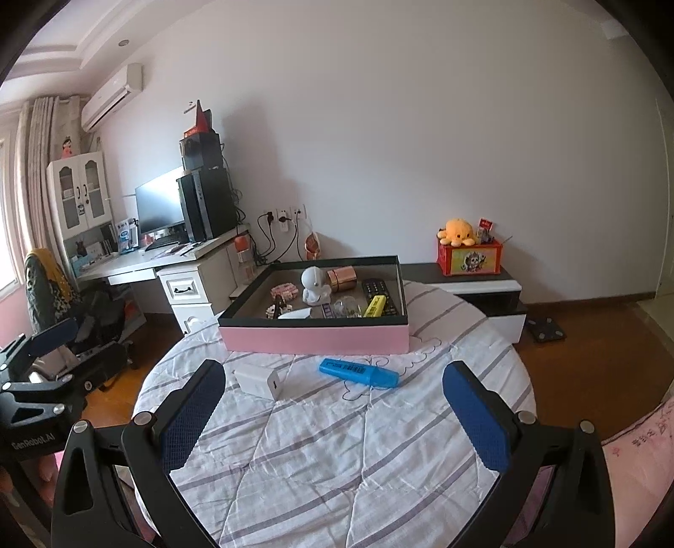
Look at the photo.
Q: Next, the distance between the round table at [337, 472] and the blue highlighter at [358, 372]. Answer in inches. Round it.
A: 5 inches
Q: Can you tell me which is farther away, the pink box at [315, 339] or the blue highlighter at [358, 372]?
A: the pink box
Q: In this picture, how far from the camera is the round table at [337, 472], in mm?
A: 181 millimeters
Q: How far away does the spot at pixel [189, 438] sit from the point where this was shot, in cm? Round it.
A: 7 centimeters
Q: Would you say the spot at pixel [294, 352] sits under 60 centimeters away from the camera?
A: yes
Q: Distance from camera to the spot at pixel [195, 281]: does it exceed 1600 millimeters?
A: no
